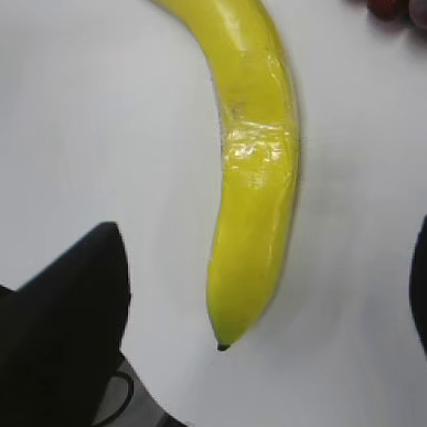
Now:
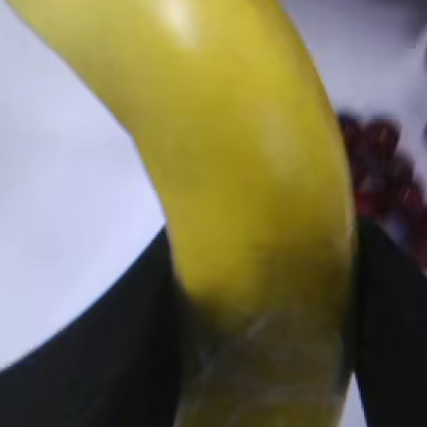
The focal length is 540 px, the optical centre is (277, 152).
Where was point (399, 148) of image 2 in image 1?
out of view
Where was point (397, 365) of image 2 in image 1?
on the gripper
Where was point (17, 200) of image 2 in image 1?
[16, 103]
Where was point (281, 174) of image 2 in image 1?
moved
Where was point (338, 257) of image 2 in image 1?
moved
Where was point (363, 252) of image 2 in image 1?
on the gripper
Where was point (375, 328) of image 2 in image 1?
on the gripper
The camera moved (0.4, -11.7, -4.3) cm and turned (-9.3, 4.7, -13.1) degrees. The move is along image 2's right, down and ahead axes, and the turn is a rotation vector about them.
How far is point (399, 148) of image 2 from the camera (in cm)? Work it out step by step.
Same point in image 1: out of view, so can't triangulate
Estimated depth: about 27.2 cm
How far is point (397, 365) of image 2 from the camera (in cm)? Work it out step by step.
Same point in image 1: it moves with the camera, so can't triangulate
Estimated depth: about 8.0 cm
